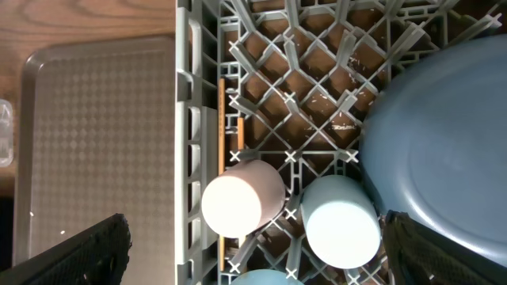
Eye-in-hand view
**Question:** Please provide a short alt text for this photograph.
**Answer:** A robotic gripper is positioned above a rack containing pink and blue dishware, with a grey tray to the left.

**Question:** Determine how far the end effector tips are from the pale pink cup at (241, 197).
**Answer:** 5.1 inches

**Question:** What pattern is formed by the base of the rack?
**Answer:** The base of the rack forms a diamond-shaped lattice.

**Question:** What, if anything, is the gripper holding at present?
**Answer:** Nothing.

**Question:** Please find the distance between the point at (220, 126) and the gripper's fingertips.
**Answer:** 9.3 inches

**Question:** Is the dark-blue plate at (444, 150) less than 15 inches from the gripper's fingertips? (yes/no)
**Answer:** yes

